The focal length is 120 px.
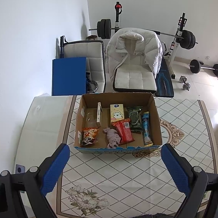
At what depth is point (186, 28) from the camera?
4.694ft

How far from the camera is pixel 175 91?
162.4 centimetres

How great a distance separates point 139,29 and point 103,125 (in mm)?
1068

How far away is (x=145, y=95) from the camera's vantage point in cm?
55.3

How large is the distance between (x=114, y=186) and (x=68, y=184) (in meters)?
0.210

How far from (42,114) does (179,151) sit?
79.7 centimetres

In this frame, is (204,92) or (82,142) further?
(204,92)

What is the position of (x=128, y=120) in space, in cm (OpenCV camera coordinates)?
(9.0, 5.2, 54.2)

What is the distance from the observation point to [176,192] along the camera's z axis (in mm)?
377

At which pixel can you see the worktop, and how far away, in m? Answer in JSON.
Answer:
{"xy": [114, 172], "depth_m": 0.465}

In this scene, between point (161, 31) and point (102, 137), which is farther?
point (161, 31)

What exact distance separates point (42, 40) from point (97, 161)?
924 mm

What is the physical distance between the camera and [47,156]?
1.670 ft

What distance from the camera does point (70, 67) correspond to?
0.949 m

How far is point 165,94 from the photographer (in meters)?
1.482

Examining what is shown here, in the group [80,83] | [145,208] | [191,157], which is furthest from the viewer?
[80,83]

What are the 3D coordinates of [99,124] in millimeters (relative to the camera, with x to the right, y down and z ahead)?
(-43, 73, 556)

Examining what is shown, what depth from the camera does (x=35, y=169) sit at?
0.069 metres
